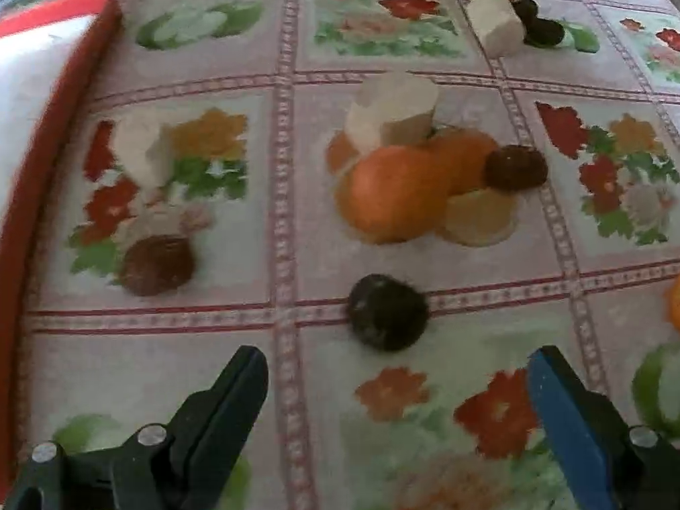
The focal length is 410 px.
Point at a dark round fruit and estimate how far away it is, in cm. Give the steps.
Pixel: (388, 312)
Endpoints: (348, 296), (422, 333)
Size in pixels = √((422 − 348)² + (333 − 296)²) = 83 px
Real size ≈ 2.8 cm
Depth = focal length × real size ÷ size in pixels = 410 × 2.8 ÷ 83 = 13.8 cm
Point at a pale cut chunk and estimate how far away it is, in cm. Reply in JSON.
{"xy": [393, 110], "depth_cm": 15.8}
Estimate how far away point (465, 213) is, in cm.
17.4
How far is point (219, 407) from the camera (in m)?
0.08
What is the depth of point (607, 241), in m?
0.18
